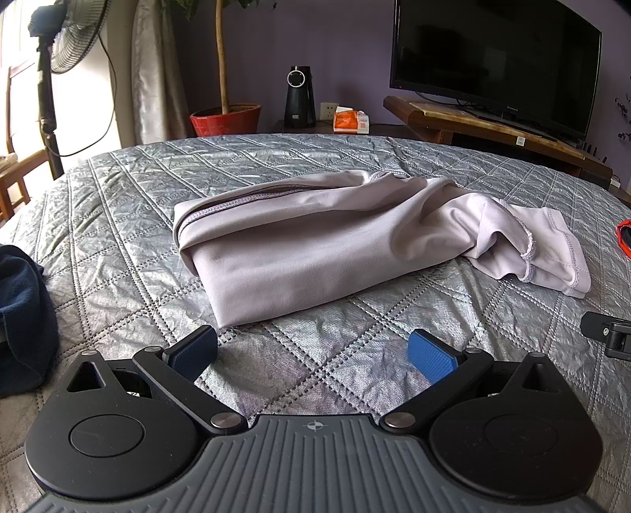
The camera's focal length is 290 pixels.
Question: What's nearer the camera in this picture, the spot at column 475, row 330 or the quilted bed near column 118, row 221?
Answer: the spot at column 475, row 330

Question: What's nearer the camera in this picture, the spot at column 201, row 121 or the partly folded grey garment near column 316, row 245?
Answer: the partly folded grey garment near column 316, row 245

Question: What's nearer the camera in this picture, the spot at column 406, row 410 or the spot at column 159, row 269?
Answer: the spot at column 406, row 410

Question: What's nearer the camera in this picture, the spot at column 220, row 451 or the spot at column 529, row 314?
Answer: the spot at column 220, row 451

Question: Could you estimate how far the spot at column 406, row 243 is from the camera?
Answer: The depth is 19.4 centimetres.

